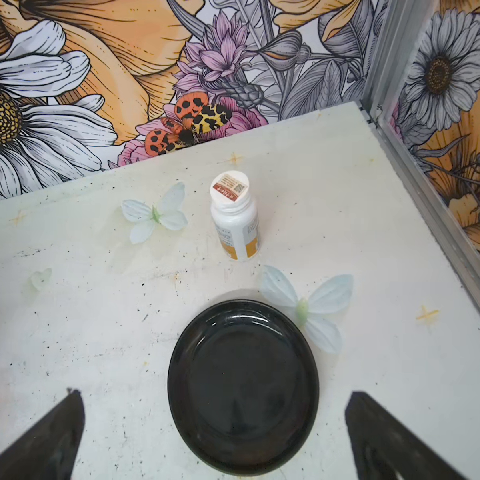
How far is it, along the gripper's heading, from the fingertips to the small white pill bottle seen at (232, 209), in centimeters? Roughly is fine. Approximately 19 centimeters.
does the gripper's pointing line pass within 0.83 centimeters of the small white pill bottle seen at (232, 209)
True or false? False.
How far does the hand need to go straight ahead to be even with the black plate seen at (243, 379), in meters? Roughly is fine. 0.14 meters more.
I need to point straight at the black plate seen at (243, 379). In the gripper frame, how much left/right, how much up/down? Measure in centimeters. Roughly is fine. Go 3 centimeters to the right and 15 centimeters down.
